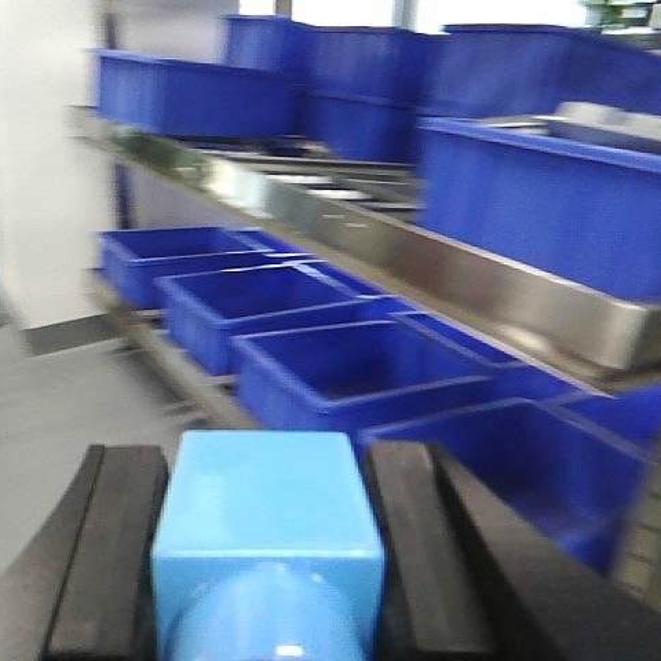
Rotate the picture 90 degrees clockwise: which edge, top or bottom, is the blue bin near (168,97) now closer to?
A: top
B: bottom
A: top
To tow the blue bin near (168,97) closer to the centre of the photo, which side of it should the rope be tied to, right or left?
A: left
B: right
B: right
